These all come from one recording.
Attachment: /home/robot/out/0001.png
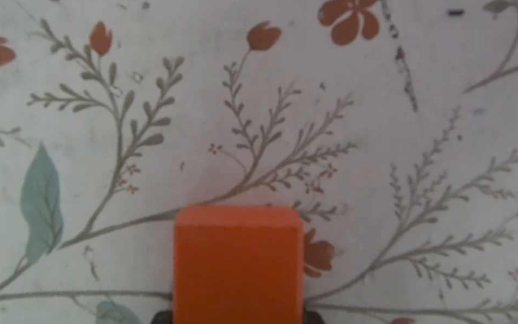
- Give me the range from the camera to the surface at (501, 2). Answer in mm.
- 94 millimeters
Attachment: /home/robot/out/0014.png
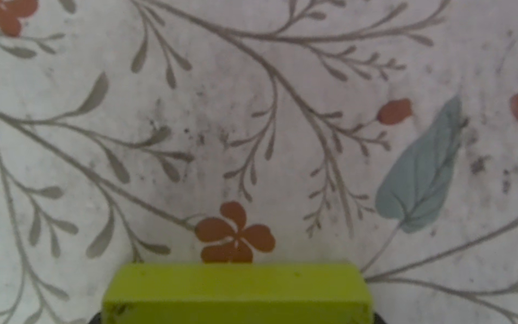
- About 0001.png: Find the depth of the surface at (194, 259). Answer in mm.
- 84 millimeters
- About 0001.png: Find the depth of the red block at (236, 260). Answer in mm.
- 84 millimeters
